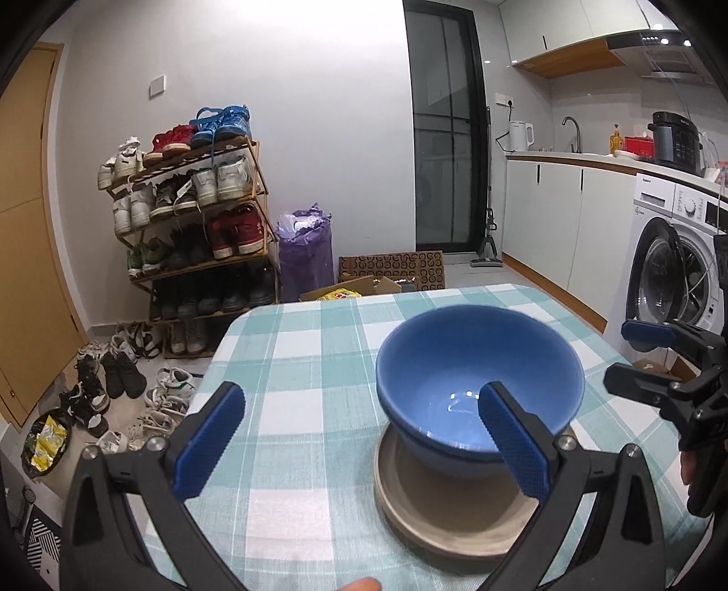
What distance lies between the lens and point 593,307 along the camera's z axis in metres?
1.135

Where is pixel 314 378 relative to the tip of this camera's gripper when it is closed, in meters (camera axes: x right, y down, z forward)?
(-0.064, 0.070, 0.240)

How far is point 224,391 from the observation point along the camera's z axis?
0.310 feet

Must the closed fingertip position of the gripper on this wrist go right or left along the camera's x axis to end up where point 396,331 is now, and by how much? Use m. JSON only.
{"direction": "right", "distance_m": 0.031}

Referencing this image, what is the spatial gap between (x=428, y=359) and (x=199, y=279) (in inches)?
45.64

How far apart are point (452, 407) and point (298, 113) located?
1190 mm

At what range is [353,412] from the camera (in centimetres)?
31.2

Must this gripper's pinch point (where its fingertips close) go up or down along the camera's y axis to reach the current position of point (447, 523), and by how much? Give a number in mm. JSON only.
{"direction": "down", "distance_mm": 145}

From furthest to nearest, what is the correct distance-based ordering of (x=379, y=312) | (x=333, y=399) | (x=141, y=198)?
(x=141, y=198), (x=379, y=312), (x=333, y=399)

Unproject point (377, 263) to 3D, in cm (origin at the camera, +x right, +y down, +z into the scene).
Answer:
(7.4, -17.4, 125.3)

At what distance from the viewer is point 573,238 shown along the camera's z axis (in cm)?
122.7

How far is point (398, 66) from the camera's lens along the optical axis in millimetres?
897

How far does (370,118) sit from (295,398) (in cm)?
113.3

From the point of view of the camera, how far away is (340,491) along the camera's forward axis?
0.716ft

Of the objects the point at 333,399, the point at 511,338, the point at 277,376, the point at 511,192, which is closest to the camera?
the point at 511,338

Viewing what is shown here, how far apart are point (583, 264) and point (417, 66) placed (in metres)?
1.682

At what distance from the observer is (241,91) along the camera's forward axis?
0.867 m

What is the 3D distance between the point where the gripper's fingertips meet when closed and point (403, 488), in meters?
0.152

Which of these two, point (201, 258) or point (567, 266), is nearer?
point (201, 258)

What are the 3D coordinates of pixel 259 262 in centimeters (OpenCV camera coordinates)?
(-45.3, -17.4, 117.1)

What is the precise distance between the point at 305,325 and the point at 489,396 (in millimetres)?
431

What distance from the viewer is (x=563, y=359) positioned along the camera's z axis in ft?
0.618

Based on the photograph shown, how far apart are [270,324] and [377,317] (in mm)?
200

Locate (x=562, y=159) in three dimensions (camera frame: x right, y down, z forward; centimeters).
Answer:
(117.7, -83.2, 116.0)

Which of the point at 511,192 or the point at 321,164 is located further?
the point at 511,192

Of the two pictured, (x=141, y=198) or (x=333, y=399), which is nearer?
(x=333, y=399)

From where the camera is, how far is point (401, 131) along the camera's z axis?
1046 millimetres
